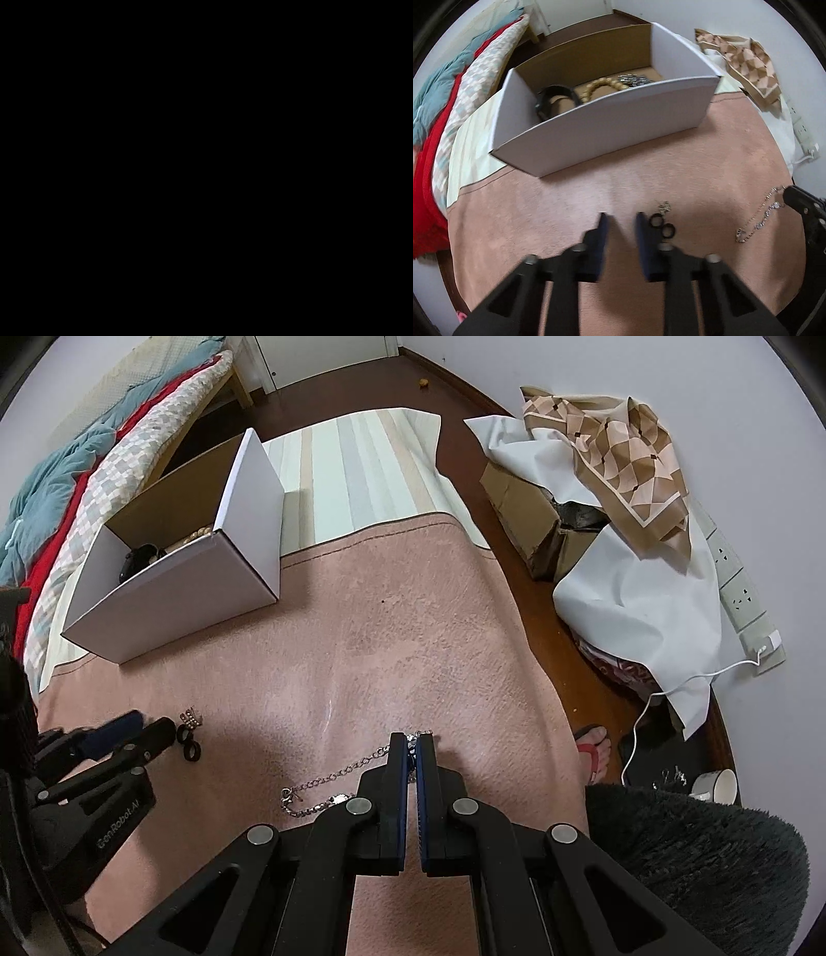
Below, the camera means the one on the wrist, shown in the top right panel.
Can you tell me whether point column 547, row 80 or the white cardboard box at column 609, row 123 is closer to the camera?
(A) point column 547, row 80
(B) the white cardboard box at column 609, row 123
B
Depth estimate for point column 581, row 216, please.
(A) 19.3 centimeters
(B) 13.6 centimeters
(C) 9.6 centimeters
B
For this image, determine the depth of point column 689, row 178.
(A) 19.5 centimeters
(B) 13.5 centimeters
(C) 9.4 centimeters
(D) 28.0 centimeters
B
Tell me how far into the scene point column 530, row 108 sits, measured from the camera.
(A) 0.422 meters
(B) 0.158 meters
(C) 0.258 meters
B
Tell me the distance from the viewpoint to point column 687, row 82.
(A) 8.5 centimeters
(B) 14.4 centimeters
A
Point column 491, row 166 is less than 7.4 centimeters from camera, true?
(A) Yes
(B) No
B
